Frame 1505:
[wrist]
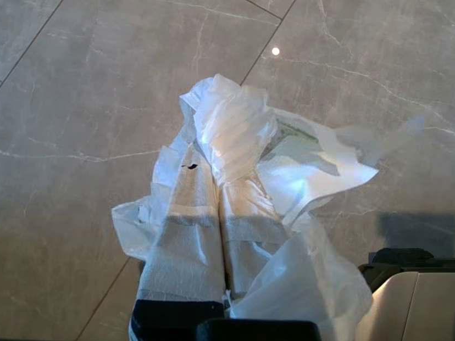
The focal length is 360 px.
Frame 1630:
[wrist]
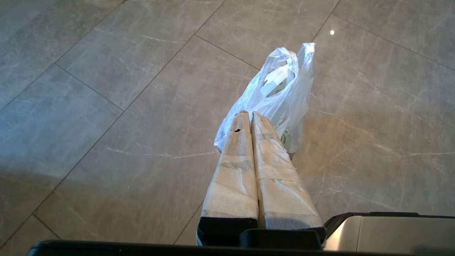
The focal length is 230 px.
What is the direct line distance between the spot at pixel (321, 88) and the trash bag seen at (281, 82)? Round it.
approximately 41 cm
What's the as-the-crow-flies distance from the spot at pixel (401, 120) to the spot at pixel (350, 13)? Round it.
approximately 49 cm
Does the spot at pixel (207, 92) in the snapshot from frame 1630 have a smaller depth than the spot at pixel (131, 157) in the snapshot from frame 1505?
nope
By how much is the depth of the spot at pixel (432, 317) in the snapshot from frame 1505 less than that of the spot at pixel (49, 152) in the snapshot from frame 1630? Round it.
33 cm
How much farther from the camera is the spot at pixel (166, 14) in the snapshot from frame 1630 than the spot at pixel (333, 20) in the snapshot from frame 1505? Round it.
22 cm
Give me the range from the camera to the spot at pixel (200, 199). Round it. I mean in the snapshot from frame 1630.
approximately 70 cm
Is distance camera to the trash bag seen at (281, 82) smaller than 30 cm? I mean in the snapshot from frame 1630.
nope
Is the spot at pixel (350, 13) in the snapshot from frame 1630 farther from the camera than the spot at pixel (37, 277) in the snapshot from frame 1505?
yep
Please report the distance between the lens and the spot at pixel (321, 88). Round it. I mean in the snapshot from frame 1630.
approximately 83 cm
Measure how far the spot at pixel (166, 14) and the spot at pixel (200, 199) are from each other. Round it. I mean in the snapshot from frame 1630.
approximately 76 cm
